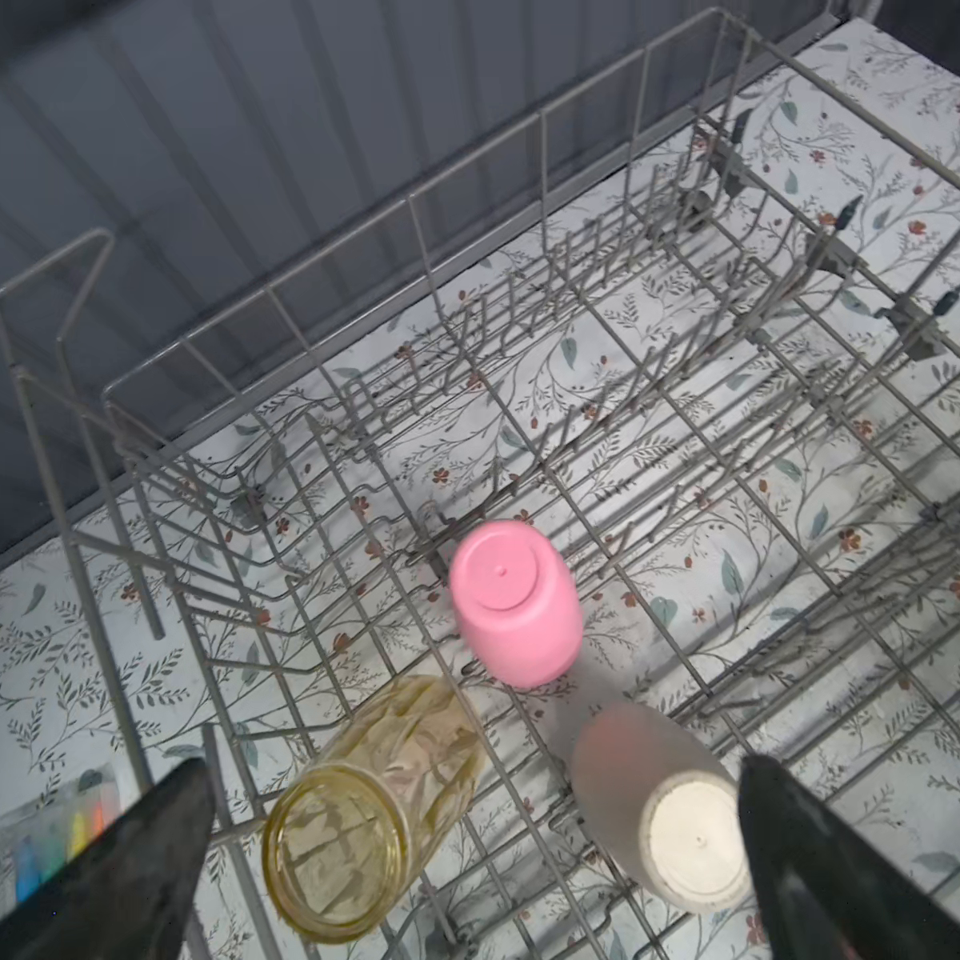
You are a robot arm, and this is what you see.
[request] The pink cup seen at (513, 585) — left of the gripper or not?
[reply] Nope
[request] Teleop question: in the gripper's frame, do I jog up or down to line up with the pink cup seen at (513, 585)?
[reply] Down
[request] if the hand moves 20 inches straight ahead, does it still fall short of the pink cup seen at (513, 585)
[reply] Nope
